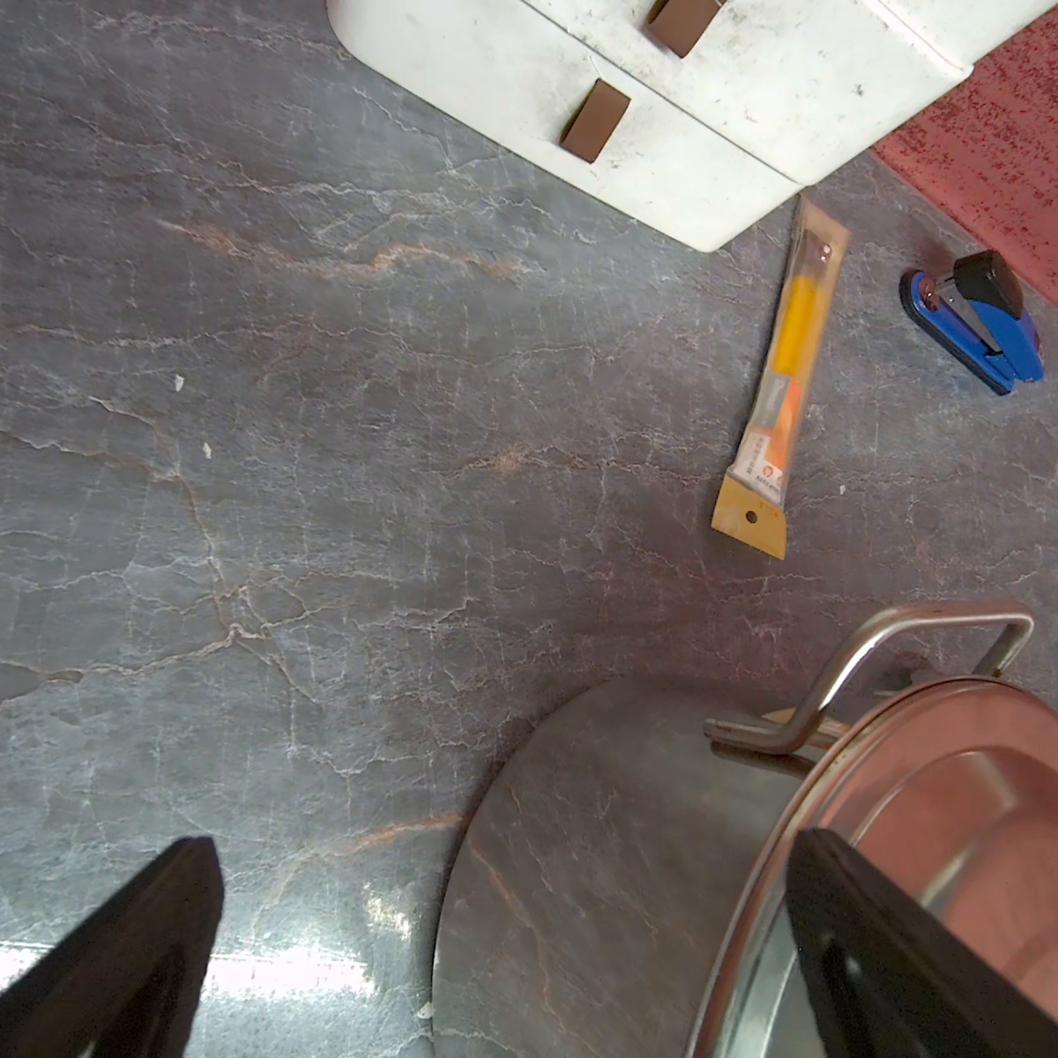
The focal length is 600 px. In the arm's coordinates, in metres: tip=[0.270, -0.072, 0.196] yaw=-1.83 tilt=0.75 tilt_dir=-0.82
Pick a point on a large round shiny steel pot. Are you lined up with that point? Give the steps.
Large round shiny steel pot: at (579, 871)
Where the gripper would land if it went straight down: (316, 710)
Offset right in the image ≈ 0.080 m
Offset up in the image ≈ -0.049 m
Image right, in the arm's axes = (cos(yaw), sin(yaw)) = (cos(-1.83), sin(-1.83)) = (-0.256, -0.967)
Image up, in the arm's axes = (-sin(yaw), cos(yaw)) = (0.967, -0.256)
Move = offset right · image right + offset up · image up = 0.080 · (-0.256, -0.967) + (-0.049) · (0.967, -0.256) = (-0.068, -0.065) m
Target = tip + move = (0.270, -0.072) + (-0.068, -0.065) = (0.202, -0.137) m
Distance to move = √((-0.068)² + (-0.065)²) = 0.094 m
Lined up (within 0.02 m)? 0.094 ≥ 0.02, so no
